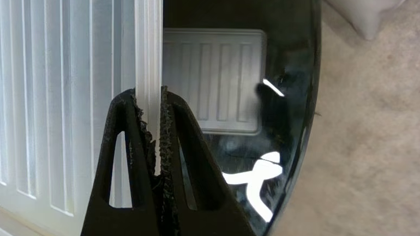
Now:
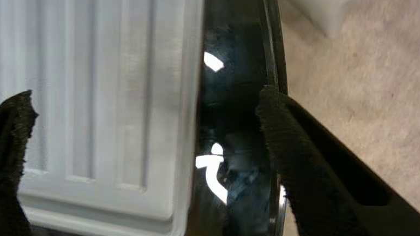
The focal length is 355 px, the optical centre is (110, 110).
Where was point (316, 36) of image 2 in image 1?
[357, 40]
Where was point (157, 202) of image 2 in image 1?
[242, 85]
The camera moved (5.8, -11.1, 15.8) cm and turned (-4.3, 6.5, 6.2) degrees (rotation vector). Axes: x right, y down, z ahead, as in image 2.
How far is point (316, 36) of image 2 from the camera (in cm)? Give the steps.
Match in image 1: (357, 40)
Lens distortion: too large to triangulate
Depth by eye ≈ 50.2 cm
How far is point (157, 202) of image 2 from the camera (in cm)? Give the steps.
Match in image 1: (242, 85)
Lens distortion: small
Corrected for the turn = (242, 85) rotated by (4.3, -6.5, -6.2) degrees = (194, 48)
Shift in y = 48 - 202 = -154 px
Pixels from centre = 48 - 110 = -62 px
Depth = (focal length × move down - pixels from centre × move ahead) / shift = (355 × (-11.1) - (-62) × 15.8) / (-154) = (-3940.5 - (-979.6)) / (-154) = -2960.9 / (-154) = 19.2 cm
